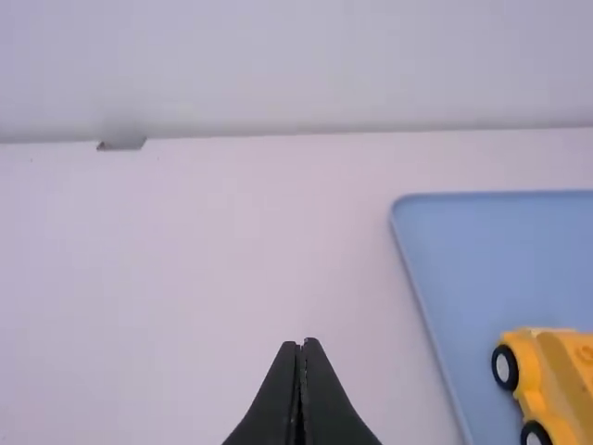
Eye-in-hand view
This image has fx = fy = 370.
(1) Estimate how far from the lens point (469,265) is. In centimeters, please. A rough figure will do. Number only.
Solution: 33
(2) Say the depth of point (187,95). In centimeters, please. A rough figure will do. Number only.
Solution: 52
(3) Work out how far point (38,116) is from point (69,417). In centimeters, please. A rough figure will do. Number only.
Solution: 48
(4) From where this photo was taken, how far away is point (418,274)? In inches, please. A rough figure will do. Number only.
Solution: 13
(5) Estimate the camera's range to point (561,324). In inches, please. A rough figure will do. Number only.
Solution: 11
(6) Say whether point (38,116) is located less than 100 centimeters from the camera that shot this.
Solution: Yes.
